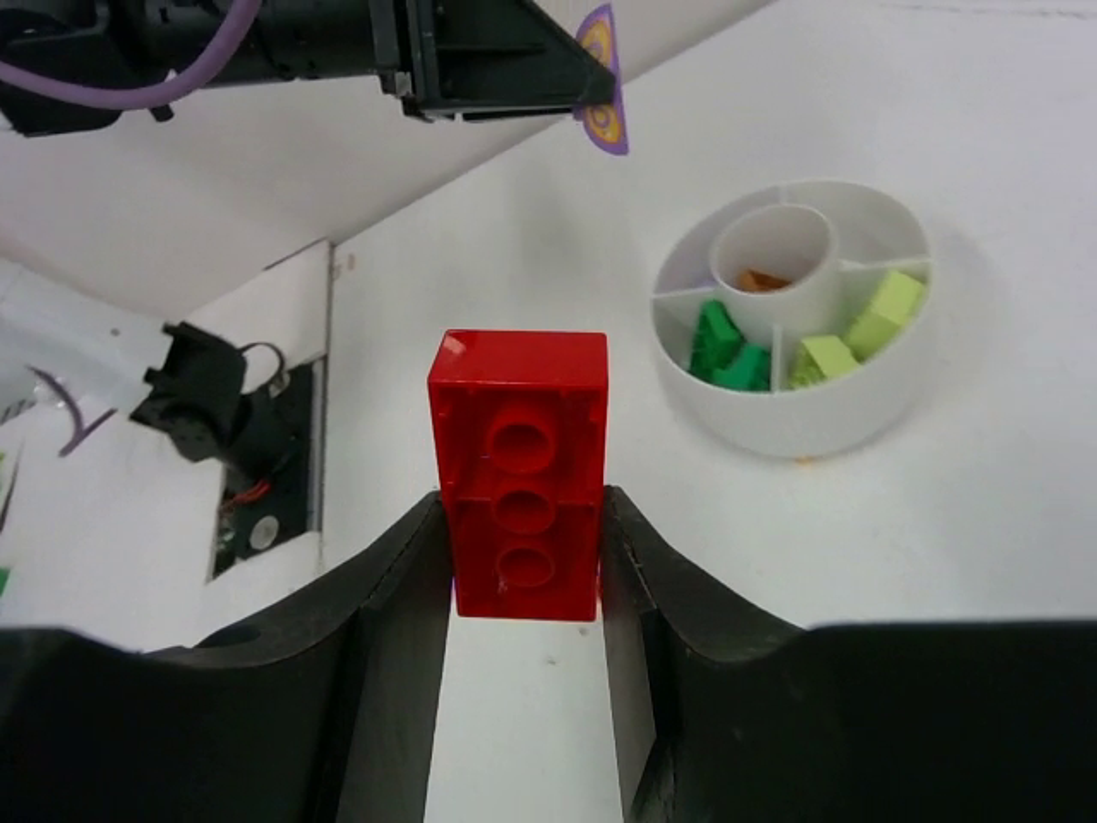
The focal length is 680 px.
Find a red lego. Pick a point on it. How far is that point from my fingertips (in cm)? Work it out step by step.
Where the fingertips would meet: at (528, 504), depth ≈ 14.9 cm
Red lego: at (520, 398), depth ≈ 12.1 cm
Forward = object depth - fingertip depth = 12.1 - 14.9 = -2.8 cm
Right of the fingertips ≈ 0.0 cm
Down from the fingertips ≈ -2.2 cm
Straight-line distance = √(forward² + right² + down²) = √((-2.8)² + 0.0² + (-2.2)²) = 3.6 cm
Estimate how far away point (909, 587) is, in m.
0.349
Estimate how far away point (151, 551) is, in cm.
64.9
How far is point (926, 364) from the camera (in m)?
0.372
